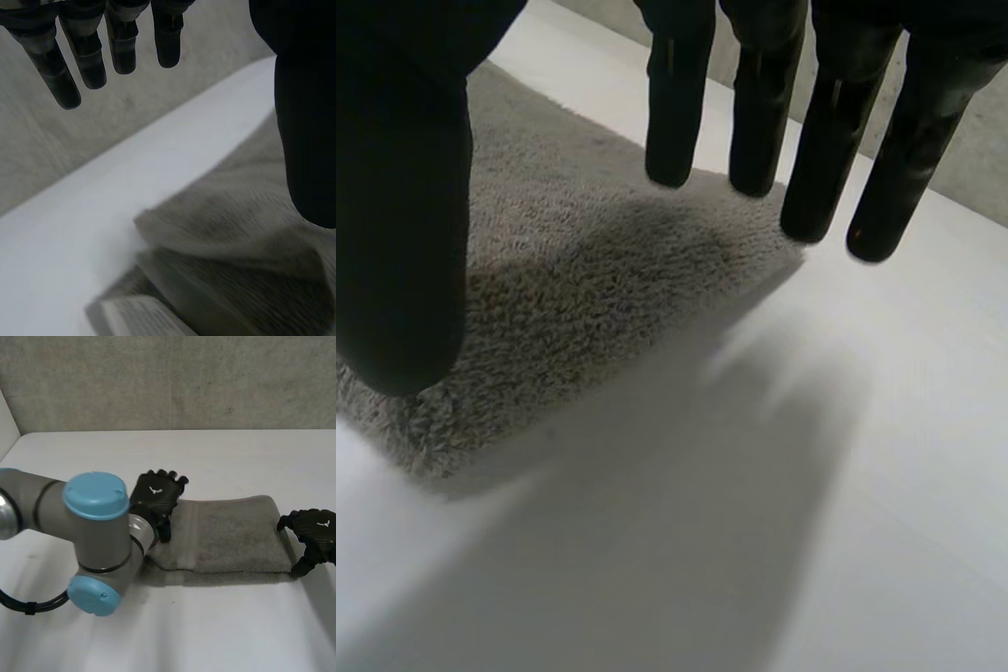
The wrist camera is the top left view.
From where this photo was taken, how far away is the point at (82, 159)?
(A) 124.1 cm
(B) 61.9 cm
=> (B) 61.9 cm
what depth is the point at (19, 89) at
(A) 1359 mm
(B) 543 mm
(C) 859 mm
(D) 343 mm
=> (B) 543 mm
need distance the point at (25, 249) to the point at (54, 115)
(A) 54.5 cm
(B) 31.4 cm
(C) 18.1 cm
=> (B) 31.4 cm
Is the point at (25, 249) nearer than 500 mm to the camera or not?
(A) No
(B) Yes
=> (B) Yes
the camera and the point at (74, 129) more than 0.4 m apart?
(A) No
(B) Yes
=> (B) Yes
